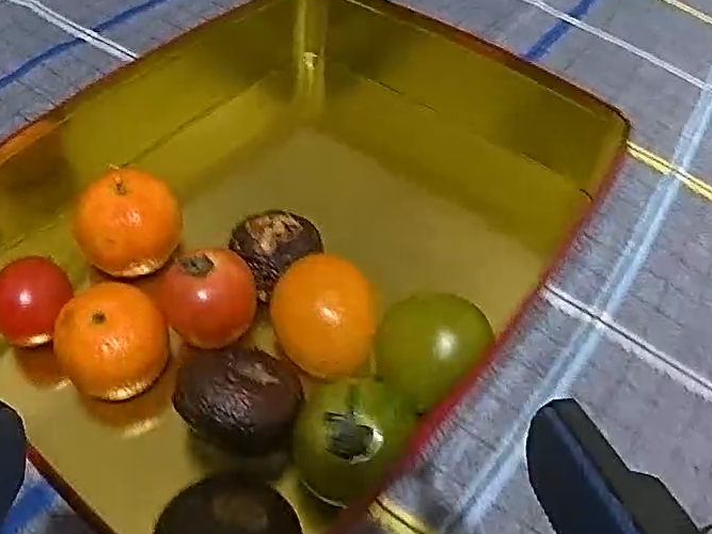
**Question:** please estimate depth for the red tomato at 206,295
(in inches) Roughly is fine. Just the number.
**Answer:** 8

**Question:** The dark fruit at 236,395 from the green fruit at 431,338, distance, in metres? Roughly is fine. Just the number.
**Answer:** 0.06

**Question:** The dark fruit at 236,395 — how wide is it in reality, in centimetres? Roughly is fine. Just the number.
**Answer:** 4

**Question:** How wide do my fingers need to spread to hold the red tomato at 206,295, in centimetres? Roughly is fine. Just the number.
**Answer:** 3

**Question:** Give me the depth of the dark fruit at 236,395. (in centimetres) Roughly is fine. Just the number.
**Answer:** 18

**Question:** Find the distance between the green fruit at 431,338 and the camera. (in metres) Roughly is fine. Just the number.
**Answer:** 0.19

